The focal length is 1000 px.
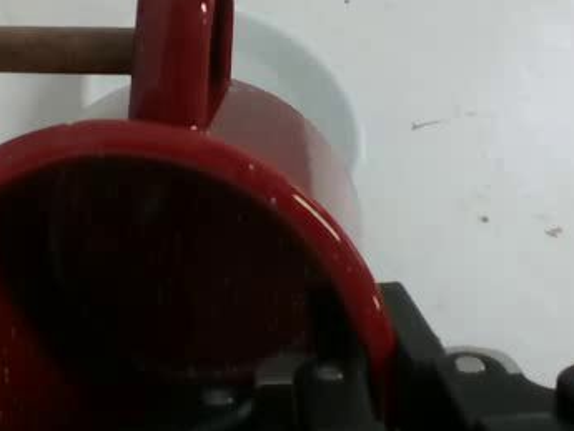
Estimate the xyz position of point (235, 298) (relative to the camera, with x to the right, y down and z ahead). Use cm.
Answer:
(-1.2, 2.0, 24.3)

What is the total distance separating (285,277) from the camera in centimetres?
23.7

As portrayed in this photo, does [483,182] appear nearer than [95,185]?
No

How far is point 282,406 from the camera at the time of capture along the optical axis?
0.152 meters

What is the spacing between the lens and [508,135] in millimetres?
661

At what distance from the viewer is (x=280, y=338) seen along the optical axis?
244 millimetres

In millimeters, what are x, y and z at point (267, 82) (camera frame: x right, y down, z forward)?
(-11, -73, 555)

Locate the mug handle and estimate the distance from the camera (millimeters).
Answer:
[180,25], 174 millimeters

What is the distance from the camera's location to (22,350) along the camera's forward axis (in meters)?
0.224

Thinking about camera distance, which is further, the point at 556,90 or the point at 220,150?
the point at 556,90

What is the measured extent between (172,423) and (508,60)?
1.955 feet

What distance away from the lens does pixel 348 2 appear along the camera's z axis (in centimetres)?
66.8

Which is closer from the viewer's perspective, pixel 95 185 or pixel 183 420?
pixel 183 420

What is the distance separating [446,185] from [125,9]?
8.67 inches

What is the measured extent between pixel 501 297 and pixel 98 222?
0.394m

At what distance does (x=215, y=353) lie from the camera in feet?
0.819

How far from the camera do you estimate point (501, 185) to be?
2.090ft
